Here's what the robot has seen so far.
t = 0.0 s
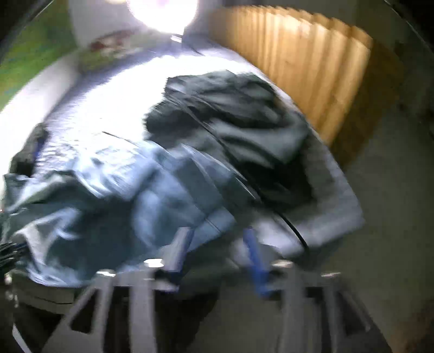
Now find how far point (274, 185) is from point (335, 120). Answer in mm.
214
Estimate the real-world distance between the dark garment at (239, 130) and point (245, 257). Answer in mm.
200
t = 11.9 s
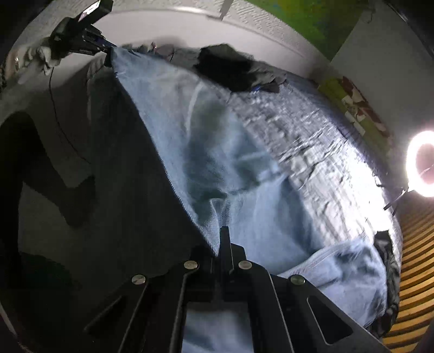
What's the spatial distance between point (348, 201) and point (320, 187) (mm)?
120
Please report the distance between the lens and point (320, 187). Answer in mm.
309
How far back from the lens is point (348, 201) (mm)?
331
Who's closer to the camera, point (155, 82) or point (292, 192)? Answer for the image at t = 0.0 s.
point (292, 192)
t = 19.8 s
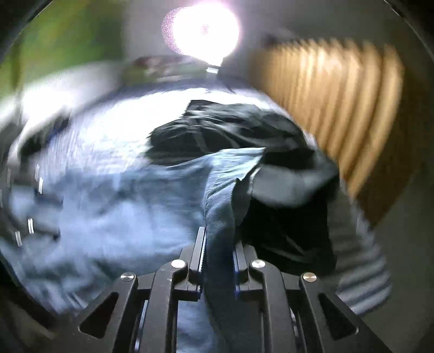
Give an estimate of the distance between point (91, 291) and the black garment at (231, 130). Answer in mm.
298
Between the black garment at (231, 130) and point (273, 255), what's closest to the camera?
point (273, 255)
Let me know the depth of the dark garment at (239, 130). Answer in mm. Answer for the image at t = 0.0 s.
274
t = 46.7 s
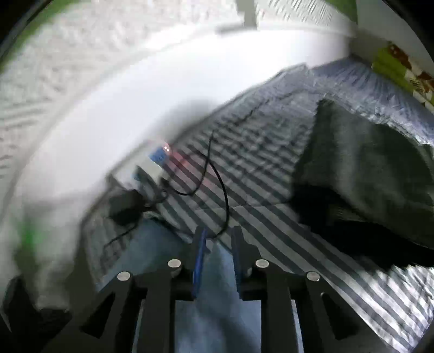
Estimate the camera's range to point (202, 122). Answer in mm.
354
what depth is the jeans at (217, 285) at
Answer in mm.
157
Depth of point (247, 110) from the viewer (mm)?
346
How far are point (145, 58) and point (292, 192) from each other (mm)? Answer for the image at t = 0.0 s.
1025
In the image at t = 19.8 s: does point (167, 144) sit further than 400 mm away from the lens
nope
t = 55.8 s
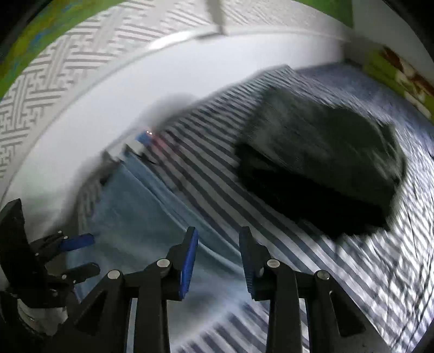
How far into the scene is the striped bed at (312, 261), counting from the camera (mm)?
182
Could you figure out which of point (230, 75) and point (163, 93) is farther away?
point (230, 75)
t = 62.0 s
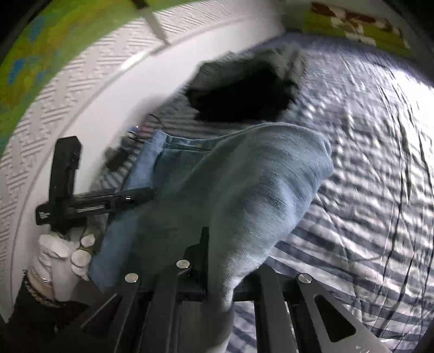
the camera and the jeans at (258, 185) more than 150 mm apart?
nope
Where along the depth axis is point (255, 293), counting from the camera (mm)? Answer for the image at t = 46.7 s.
65
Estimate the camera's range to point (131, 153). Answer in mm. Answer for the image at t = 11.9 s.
164
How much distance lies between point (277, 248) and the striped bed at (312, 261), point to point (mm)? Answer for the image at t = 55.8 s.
54
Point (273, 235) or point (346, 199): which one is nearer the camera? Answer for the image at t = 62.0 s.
point (273, 235)
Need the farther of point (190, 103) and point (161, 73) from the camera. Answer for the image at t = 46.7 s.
point (190, 103)
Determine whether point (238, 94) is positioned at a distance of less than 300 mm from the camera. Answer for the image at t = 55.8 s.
nope
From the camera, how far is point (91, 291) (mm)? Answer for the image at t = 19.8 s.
107
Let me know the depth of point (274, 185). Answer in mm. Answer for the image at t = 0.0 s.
231
